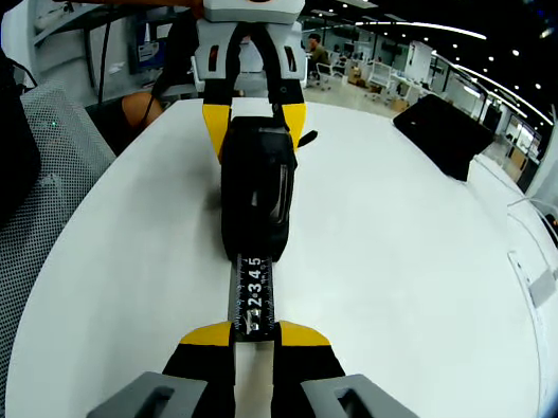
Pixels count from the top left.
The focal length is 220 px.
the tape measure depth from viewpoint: 4.8 inches.
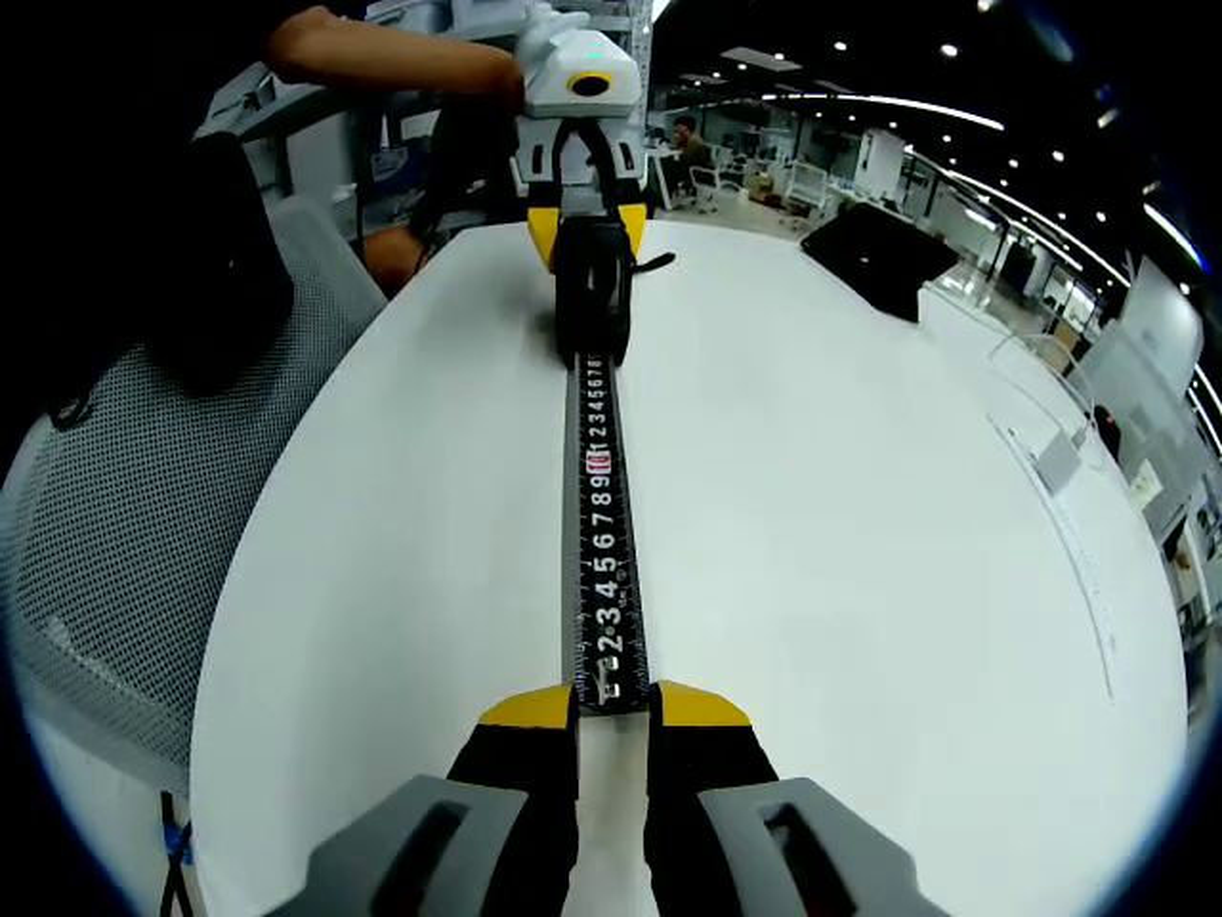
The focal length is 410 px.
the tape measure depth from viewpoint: 5.1 inches.
